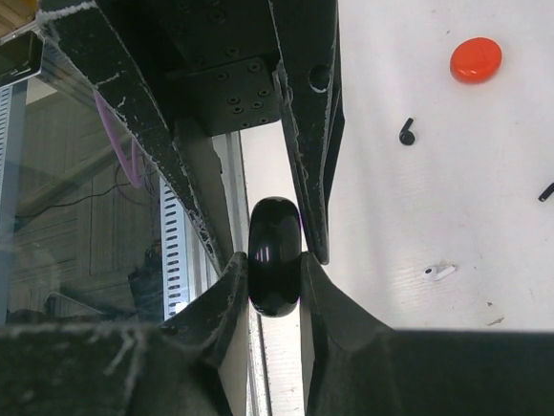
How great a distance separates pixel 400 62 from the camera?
0.439 m

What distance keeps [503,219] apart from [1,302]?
0.729 metres

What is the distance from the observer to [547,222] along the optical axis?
13.50 inches

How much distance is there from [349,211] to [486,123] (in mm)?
169

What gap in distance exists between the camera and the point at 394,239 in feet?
1.277

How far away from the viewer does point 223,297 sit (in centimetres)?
9.7

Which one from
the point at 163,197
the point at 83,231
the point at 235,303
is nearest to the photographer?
the point at 235,303

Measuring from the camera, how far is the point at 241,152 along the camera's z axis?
49.1 cm

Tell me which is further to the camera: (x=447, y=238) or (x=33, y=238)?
(x=33, y=238)

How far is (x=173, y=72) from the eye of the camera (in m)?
0.152

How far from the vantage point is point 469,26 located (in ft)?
1.379

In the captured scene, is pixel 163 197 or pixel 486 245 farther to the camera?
pixel 163 197

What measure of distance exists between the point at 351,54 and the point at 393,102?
8.9 centimetres

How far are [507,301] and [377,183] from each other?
170mm

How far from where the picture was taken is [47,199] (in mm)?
642

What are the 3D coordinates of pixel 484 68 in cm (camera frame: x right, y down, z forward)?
(21.6, -14.5, 38.5)

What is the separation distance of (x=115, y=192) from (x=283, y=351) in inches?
14.52

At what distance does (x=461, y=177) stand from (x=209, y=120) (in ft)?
0.979

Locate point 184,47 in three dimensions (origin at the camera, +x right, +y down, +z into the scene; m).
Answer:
(-0.034, -0.060, 0.140)

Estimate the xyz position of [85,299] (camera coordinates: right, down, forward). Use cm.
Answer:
(-28.2, 13.5, 54.3)

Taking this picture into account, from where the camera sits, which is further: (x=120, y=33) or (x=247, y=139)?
(x=247, y=139)

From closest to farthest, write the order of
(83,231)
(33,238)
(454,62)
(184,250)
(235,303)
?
(235,303)
(454,62)
(184,250)
(83,231)
(33,238)

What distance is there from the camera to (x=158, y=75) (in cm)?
13.7
